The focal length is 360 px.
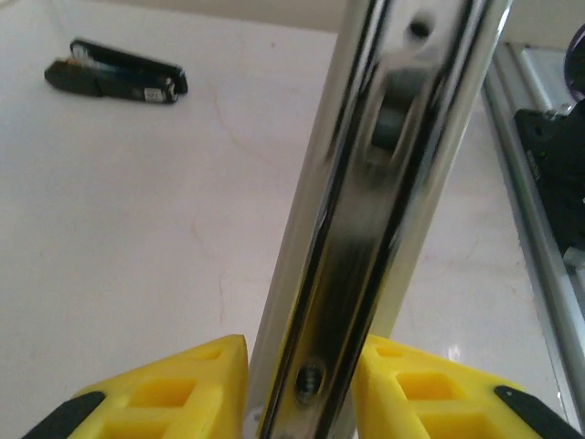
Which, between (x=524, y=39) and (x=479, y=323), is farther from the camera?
(x=524, y=39)

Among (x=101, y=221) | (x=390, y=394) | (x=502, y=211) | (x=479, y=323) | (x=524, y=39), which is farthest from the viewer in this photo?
(x=524, y=39)

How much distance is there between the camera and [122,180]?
1.050 feet

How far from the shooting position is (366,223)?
7.0 centimetres

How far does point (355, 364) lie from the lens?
0.079m

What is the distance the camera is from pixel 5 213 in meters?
0.290

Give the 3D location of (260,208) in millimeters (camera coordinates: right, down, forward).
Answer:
(-28, -8, 306)

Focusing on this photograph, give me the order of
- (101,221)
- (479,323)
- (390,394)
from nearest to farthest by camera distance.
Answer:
(390,394)
(479,323)
(101,221)

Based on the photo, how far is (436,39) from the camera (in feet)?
0.204

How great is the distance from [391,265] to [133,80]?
0.399 m

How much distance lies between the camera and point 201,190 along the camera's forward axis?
1.038 feet

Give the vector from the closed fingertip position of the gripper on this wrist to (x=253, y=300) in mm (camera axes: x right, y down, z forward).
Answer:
(-29, 22, 157)

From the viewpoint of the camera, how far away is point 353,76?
0.209 feet

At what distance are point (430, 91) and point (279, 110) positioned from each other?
35.4 cm

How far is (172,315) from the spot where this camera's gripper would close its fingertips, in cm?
17.1

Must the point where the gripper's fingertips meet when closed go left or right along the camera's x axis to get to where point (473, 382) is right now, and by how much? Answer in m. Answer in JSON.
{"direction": "right", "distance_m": 0.032}

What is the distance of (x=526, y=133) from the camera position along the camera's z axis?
0.386m

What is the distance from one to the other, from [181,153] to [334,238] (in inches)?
12.11

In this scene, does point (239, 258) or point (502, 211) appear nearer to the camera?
point (239, 258)

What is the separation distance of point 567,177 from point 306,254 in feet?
1.183

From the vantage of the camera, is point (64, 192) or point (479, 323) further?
point (64, 192)

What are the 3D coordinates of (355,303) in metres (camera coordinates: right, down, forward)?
(0.013, 0.017, 0.074)

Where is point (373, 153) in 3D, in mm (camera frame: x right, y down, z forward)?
(15, -12, 67)

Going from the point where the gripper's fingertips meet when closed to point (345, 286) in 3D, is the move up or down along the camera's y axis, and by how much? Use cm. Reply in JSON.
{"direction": "up", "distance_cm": 2.1}

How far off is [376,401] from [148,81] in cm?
40.3

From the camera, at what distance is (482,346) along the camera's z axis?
237 mm

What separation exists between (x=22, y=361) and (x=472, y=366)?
0.279 m
